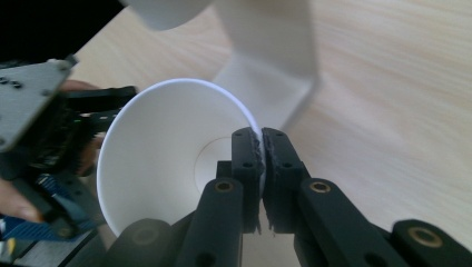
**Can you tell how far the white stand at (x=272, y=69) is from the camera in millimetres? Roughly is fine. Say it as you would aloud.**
Two hundred thirty-seven millimetres.

